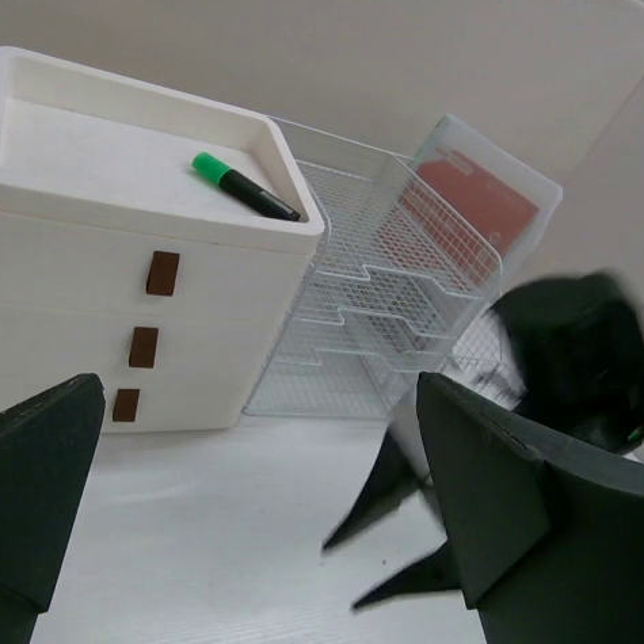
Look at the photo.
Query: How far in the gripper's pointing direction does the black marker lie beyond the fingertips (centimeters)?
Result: 31.8 cm
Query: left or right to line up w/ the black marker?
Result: left
